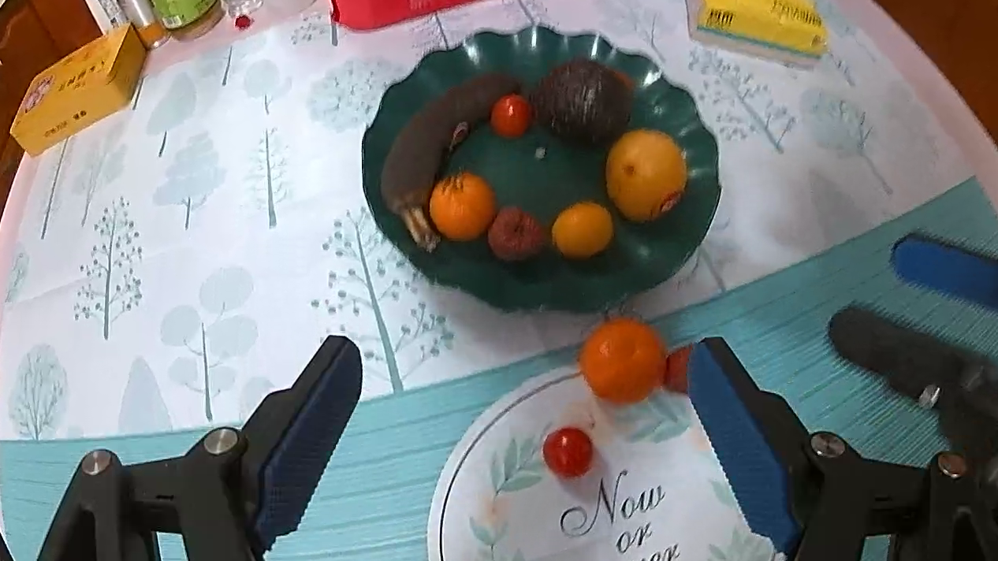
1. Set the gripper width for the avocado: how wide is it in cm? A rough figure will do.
6 centimeters.
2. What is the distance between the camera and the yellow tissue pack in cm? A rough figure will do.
37 centimeters.
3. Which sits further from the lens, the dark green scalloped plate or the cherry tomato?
The dark green scalloped plate.
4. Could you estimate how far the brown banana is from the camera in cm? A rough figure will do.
30 centimeters.
